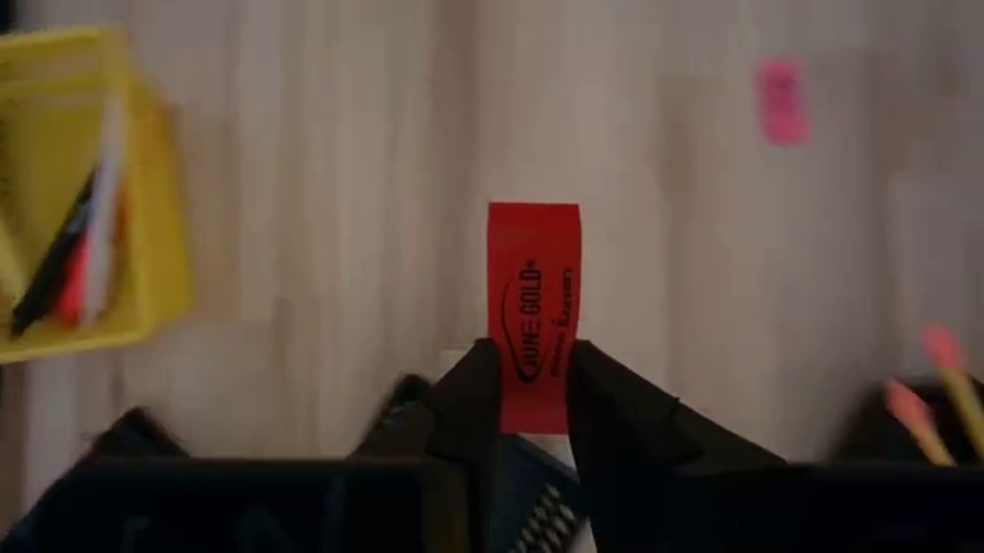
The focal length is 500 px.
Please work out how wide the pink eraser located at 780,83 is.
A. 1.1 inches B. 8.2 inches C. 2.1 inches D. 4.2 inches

A

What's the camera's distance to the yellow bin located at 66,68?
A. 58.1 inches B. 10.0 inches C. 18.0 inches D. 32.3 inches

B

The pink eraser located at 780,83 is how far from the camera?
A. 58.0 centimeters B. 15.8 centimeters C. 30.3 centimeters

C

